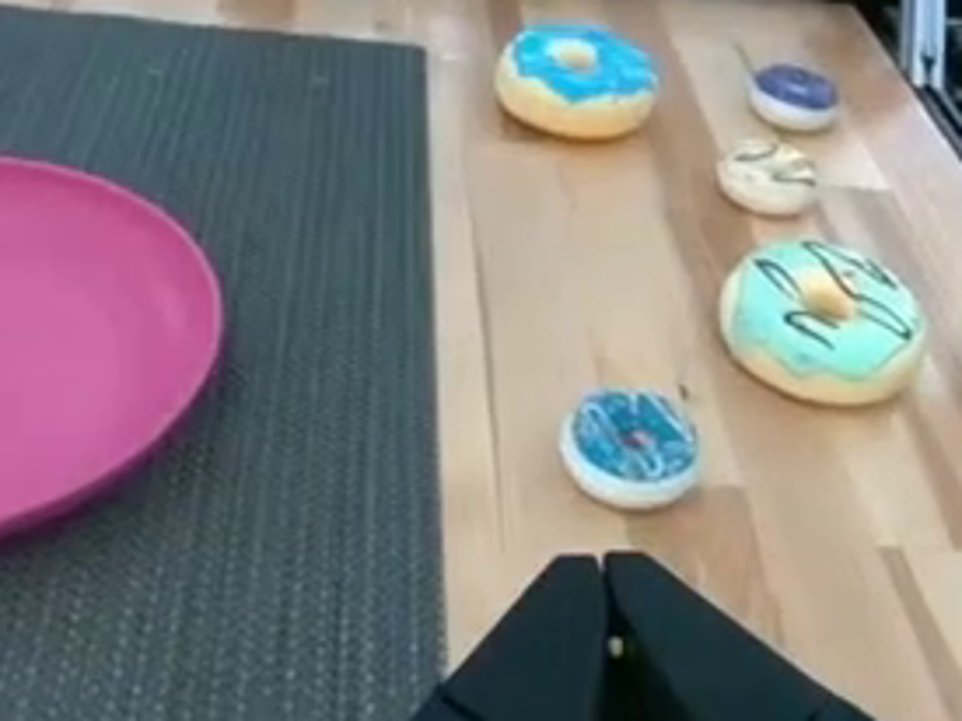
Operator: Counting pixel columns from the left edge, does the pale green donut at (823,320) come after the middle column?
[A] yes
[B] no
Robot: A
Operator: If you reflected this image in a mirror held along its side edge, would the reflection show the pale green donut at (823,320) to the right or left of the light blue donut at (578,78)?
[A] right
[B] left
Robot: B
